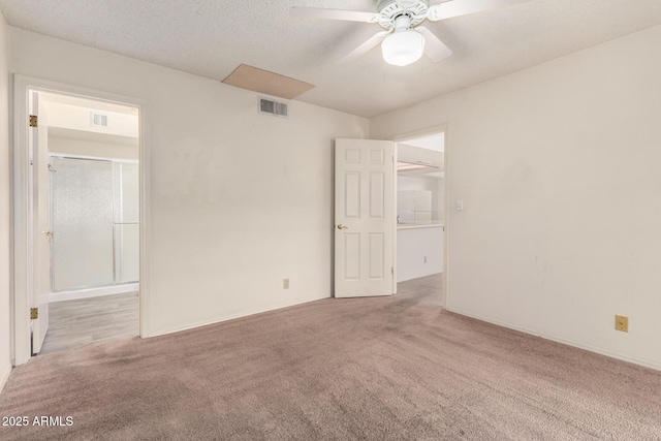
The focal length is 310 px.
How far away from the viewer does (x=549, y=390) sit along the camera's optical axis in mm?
1955

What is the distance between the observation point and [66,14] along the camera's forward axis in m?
2.08

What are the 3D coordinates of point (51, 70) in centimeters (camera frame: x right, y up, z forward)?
(-214, 115, 237)

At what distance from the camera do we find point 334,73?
9.85ft

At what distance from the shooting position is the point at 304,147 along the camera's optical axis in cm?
383

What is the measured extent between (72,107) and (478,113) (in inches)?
188

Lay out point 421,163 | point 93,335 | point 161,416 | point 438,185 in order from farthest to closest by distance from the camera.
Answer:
point 438,185, point 421,163, point 93,335, point 161,416

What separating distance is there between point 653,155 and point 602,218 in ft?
1.74

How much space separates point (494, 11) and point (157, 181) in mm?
2939

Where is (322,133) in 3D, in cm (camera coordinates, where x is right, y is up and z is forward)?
(-10, 112, 401)

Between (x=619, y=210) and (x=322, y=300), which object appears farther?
(x=322, y=300)

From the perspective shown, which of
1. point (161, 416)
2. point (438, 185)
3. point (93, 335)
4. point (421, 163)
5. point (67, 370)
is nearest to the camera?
point (161, 416)

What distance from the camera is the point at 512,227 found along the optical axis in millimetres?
2977

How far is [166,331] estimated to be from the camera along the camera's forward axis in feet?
9.45

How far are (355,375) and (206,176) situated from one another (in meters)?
2.28

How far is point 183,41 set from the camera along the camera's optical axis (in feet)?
7.95

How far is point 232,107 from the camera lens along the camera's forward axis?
3250 millimetres

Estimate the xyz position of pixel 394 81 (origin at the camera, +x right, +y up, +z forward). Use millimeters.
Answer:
(646, 1419, 3152)

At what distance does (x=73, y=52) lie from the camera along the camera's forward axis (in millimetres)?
2451

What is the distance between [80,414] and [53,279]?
10.9 ft

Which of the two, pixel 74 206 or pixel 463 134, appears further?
pixel 74 206

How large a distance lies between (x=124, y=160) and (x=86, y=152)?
462mm

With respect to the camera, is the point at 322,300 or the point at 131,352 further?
the point at 322,300
